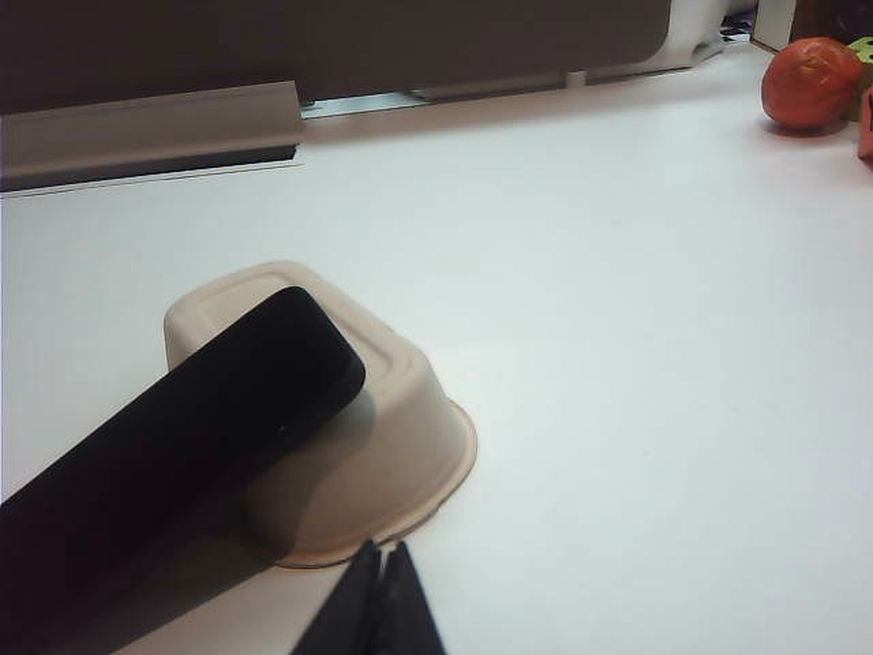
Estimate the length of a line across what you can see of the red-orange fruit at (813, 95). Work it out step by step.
Actual span ~ 7.9 cm
Endpoints: (813, 37), (813, 133)
Span in pixels = 133 - 37 = 96 px
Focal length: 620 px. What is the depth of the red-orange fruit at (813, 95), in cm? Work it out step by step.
Depth = focal length * actual span / span in pixels = 620 * 7.9 / 96 = 51.0 cm
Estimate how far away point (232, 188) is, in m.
0.580
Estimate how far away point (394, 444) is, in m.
0.249
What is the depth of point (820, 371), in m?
0.304
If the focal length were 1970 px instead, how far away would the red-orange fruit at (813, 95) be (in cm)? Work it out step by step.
Depth = focal length * actual span / span in pixels = 1970 * 7.9 / 96 = 162.1 cm
